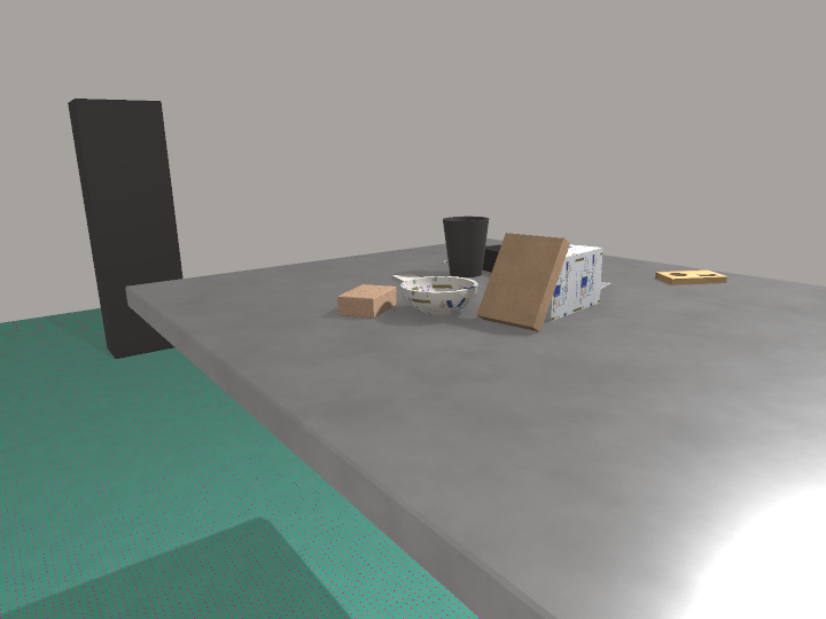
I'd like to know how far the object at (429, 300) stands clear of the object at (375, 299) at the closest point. 18 millimeters
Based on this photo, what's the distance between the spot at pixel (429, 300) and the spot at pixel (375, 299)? 63 millimeters
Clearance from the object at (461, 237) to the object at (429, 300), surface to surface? 144 millimeters
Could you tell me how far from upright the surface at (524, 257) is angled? 31°
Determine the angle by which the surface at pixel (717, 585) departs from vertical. 90°
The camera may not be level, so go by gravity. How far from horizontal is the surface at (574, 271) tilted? 90°
